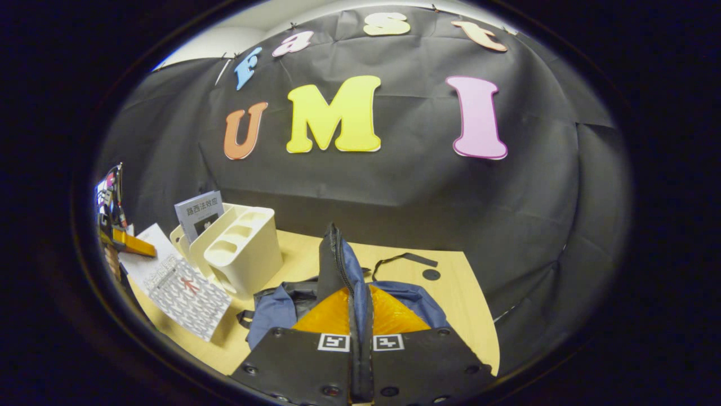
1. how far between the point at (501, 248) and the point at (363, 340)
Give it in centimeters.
approx 60.6 centimeters
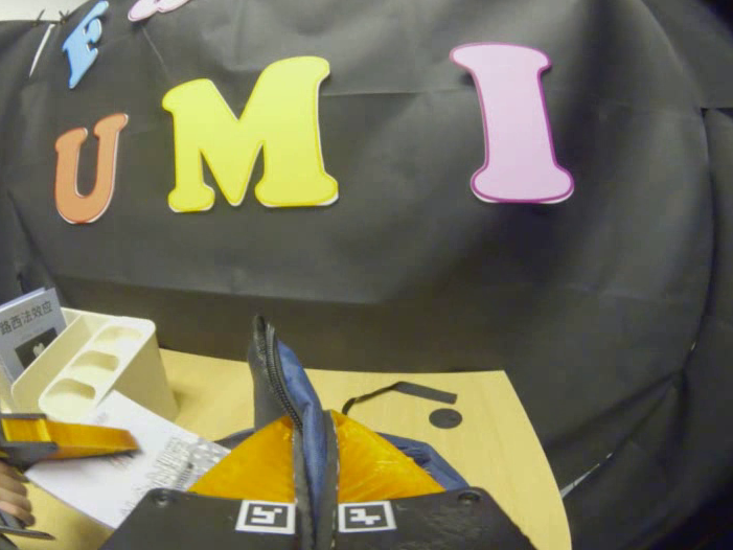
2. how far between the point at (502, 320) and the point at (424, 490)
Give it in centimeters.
approx 51.6 centimeters
